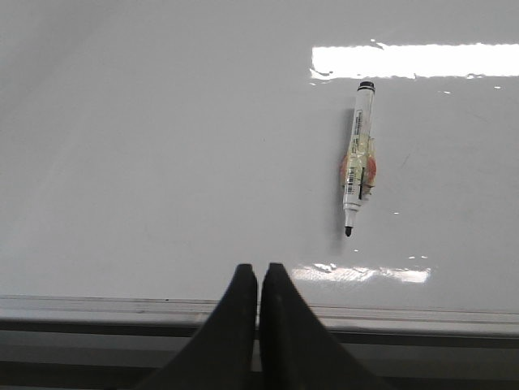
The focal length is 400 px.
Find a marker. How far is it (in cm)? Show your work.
Pixel: (358, 168)
Edge pixels: (344, 158), (374, 158)
Apparent span = 374 - 344 = 30 px
Physical span ≈ 2.6 cm
Distance from the camera = focal length * physical span / apparent span = 400 * 2.6 / 30 = 34.7 cm
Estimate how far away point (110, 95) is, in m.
0.385
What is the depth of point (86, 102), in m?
0.383
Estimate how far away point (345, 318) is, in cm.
32.2
